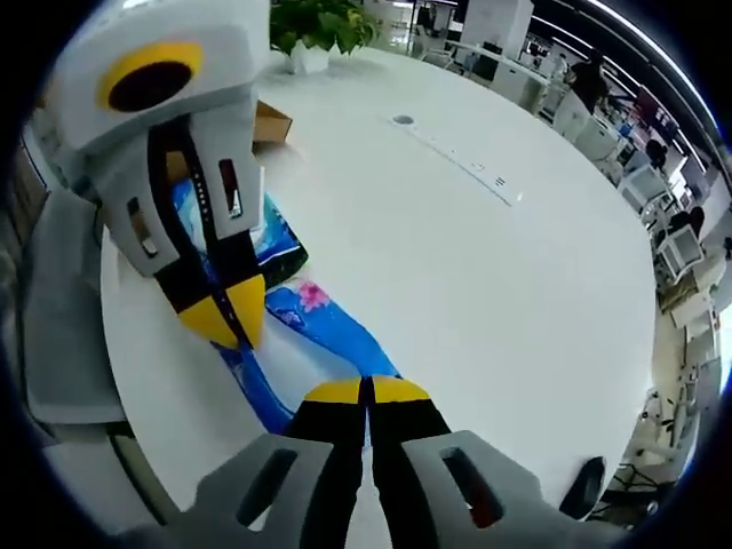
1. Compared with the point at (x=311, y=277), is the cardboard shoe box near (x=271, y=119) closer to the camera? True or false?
False
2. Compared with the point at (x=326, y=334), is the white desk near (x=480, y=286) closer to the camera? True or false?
False
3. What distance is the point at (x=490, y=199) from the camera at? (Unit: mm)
297 millimetres
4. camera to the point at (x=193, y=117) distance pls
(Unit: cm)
6.2 centimetres
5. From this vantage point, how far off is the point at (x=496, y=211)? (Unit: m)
0.288 metres
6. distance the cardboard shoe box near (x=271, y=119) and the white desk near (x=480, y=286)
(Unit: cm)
33.3 centimetres
